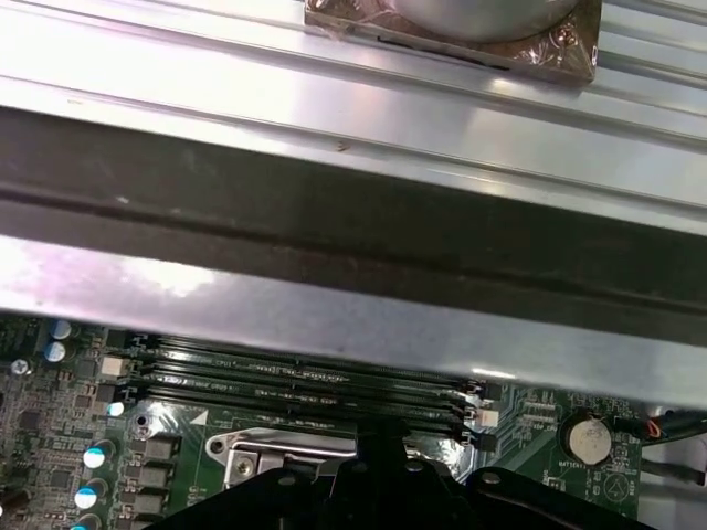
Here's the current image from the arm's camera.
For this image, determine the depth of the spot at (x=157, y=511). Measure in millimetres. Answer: 170
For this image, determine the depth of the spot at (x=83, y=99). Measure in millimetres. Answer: 213
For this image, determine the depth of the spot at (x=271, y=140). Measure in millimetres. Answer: 223
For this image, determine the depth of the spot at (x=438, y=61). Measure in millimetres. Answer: 235
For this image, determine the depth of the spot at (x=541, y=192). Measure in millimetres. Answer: 236
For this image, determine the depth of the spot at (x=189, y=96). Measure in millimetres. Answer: 218
